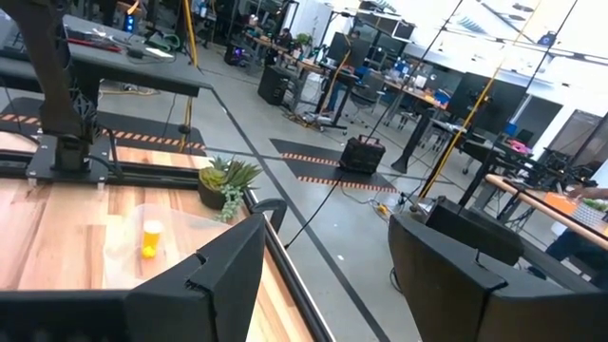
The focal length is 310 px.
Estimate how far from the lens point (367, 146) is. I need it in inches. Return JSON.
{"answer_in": 141.9}

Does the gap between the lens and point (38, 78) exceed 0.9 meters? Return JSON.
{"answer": false}

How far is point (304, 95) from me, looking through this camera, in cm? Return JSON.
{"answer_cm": 532.1}

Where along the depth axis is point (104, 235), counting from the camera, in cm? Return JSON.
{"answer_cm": 53.2}

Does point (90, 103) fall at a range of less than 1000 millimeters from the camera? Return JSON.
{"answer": true}

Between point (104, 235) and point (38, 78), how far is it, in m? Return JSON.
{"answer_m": 0.266}

